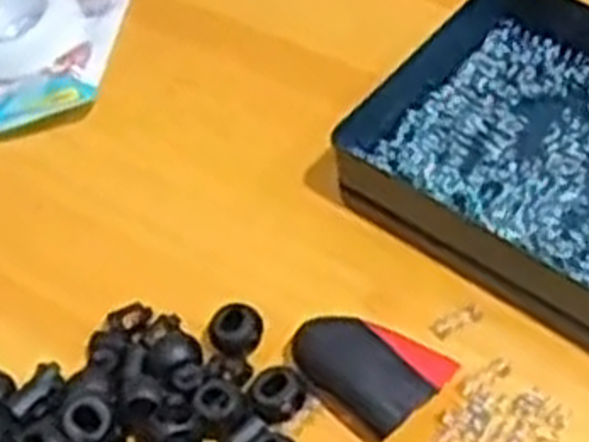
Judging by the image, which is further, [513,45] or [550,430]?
[513,45]

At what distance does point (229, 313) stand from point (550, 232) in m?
0.112

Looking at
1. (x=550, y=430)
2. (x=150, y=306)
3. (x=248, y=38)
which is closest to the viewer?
(x=550, y=430)

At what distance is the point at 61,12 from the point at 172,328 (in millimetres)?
173

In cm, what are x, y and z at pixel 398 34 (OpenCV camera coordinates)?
(4.2, -7.6, 48.9)

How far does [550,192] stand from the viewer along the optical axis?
16.35 inches

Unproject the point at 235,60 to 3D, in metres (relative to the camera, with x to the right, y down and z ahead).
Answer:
(-0.024, -0.066, 0.498)

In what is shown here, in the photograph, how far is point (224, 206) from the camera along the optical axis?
454mm

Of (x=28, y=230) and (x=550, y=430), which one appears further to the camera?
(x=28, y=230)

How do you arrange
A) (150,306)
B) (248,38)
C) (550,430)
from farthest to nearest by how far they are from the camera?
(248,38) → (150,306) → (550,430)

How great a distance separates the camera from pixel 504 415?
0.376 metres

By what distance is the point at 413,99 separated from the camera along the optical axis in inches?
17.79

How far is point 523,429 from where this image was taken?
1.221ft

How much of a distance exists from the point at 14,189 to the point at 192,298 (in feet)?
0.304

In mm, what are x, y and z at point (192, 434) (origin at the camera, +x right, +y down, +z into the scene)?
(-31, 66, 385)

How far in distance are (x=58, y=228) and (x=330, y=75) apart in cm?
11.9

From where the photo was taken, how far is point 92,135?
0.486 metres

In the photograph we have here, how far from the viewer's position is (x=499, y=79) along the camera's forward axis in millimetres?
453

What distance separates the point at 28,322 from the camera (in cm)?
43.9

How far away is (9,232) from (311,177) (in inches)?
4.50

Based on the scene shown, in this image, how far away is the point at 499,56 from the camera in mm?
458

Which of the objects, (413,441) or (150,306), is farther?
(150,306)

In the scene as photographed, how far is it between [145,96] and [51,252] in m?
0.078
